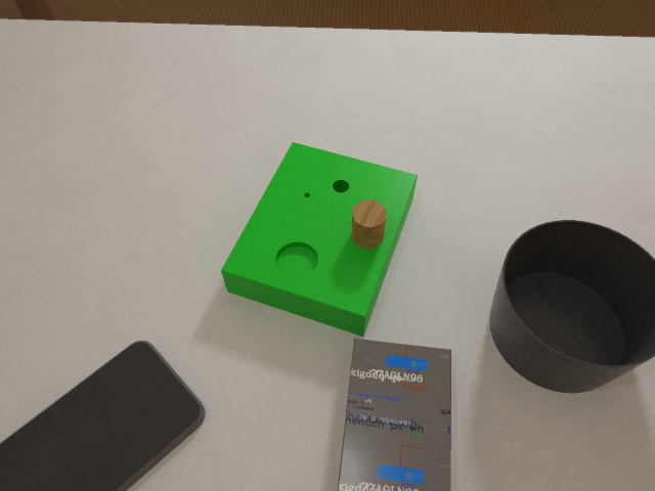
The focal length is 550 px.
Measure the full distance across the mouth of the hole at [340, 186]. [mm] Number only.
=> 13
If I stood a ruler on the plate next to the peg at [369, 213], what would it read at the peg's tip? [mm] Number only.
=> 26
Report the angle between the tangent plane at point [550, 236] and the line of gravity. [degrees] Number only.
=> 5
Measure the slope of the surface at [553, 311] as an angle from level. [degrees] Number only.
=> 0
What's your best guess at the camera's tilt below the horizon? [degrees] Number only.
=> 56
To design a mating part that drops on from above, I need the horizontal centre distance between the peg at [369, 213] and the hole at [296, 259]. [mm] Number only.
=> 53
